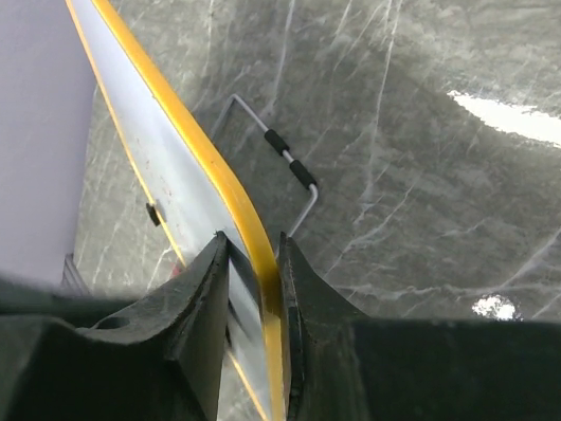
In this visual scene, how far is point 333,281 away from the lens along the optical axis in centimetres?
32.1

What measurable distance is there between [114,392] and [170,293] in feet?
0.20

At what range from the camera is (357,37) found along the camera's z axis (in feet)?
0.97

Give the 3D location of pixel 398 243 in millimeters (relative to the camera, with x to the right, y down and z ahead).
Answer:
(78, 22, 279)

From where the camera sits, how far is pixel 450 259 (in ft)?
0.83

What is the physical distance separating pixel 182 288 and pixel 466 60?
22.2 centimetres

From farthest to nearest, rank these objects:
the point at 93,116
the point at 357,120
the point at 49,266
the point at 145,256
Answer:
the point at 49,266, the point at 93,116, the point at 145,256, the point at 357,120

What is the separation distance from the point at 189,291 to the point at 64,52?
2.415 feet

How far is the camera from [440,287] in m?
0.26

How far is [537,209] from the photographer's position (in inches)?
8.56

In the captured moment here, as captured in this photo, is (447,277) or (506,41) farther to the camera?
(447,277)

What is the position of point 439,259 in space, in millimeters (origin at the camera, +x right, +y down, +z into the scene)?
(97, 30, 258)

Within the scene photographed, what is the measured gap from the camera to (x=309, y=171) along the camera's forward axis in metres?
0.34

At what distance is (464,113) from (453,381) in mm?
242

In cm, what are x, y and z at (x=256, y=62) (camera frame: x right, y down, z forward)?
(-2.2, -13.7, 37.9)

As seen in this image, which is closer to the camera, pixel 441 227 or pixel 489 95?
pixel 489 95

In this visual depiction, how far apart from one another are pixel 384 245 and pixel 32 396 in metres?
0.27

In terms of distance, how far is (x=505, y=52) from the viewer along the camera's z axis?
225 mm

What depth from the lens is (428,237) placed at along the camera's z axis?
263 mm

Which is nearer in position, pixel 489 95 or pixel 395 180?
pixel 489 95

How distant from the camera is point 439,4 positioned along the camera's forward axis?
0.819 feet

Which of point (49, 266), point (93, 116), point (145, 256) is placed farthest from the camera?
point (49, 266)

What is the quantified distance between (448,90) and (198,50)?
300mm
